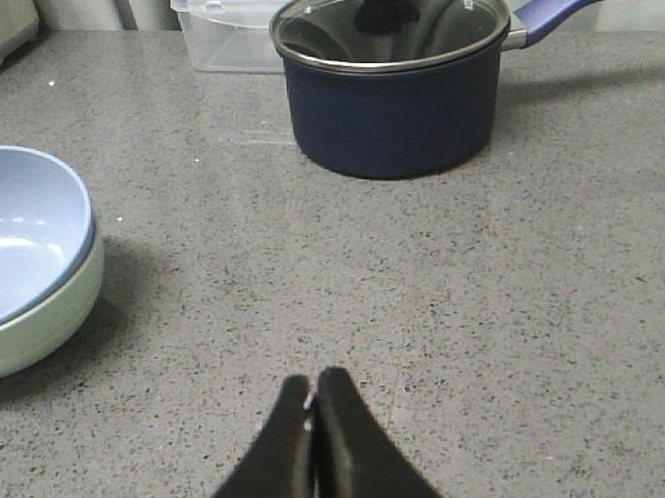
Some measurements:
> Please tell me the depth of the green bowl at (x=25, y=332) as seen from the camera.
about 306 millimetres
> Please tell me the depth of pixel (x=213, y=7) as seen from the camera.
about 575 millimetres
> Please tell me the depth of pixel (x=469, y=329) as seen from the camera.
about 346 millimetres
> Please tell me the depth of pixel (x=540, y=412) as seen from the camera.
about 304 millimetres
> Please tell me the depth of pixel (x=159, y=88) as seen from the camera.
about 615 millimetres
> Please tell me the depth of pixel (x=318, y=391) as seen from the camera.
about 105 millimetres
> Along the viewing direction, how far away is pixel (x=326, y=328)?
about 354 millimetres
